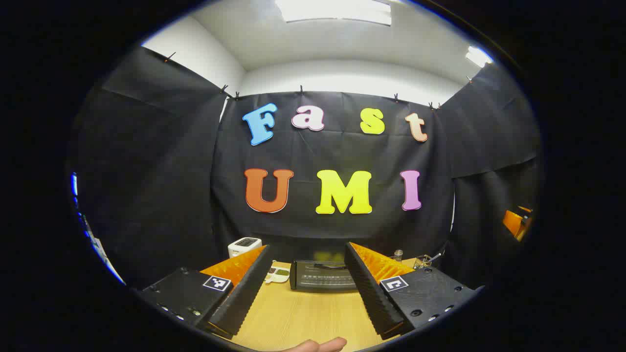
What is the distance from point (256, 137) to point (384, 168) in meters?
0.85

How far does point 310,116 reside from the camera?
37.63 inches

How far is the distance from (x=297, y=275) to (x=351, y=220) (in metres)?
0.48

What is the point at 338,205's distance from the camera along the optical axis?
0.86 metres

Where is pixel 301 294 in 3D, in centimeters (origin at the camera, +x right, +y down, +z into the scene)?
(-3.7, 51.9, 45.5)

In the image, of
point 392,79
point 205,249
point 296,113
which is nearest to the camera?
point 205,249

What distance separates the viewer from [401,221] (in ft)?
2.61

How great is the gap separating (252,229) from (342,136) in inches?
33.75

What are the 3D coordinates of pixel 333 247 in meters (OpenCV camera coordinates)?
(0.131, 0.441, 0.807)

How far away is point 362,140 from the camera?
91.8 centimetres

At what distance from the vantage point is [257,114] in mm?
968

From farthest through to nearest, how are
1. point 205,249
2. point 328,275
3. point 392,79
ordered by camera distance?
point 392,79
point 205,249
point 328,275

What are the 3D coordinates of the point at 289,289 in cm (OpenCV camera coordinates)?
(-8.9, 51.9, 49.1)

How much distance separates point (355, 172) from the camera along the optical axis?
2.930 feet

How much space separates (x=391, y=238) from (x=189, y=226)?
1.18m

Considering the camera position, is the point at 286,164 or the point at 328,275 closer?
the point at 328,275

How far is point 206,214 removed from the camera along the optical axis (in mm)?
760

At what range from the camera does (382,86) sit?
1392 mm

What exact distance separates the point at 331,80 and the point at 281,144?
1251 mm

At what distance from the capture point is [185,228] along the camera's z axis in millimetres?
609

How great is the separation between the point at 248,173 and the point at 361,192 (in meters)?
0.69

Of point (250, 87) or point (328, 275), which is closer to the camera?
point (328, 275)

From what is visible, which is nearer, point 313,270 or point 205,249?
point 313,270
